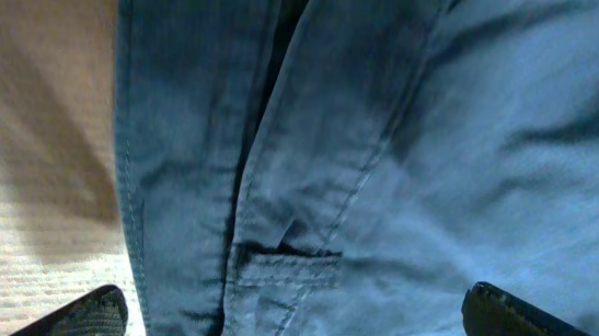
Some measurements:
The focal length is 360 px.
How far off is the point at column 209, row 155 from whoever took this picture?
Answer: 11.0 cm.
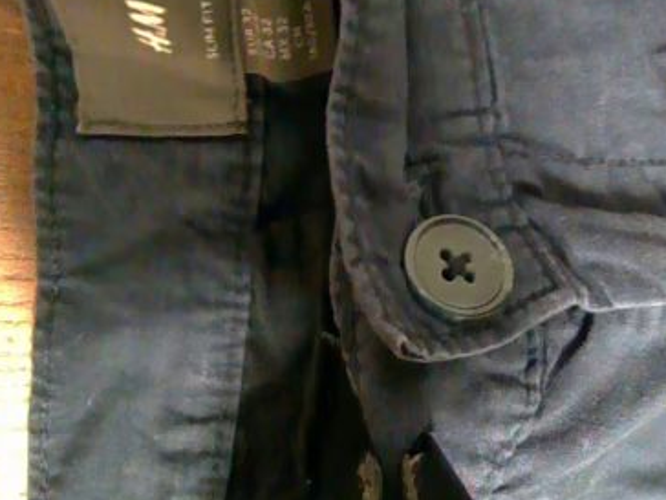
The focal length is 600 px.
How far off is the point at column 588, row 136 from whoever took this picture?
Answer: 14.1 cm.
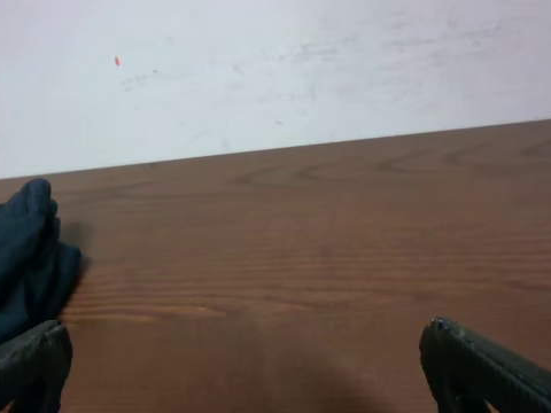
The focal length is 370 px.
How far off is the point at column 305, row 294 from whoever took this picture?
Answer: 33.5 cm.
